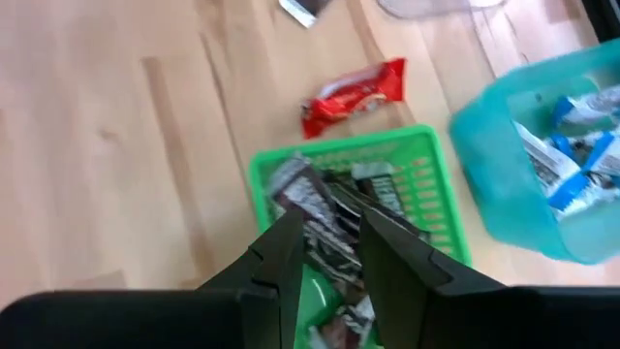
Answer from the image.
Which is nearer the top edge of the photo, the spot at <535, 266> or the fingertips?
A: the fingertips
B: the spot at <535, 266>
A: the fingertips
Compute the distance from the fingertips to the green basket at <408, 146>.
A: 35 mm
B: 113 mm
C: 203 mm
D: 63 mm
B: 113 mm
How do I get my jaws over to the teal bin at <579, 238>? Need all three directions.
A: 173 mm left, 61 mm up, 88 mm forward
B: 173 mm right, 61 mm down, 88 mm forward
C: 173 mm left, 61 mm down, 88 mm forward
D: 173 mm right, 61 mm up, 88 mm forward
B: 173 mm right, 61 mm down, 88 mm forward
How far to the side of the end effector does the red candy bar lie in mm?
19 mm right
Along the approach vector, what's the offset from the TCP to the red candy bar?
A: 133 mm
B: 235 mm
A: 133 mm
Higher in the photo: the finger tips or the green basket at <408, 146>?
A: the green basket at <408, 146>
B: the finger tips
A: the green basket at <408, 146>
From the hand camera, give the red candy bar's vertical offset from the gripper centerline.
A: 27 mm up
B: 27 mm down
A: 27 mm up
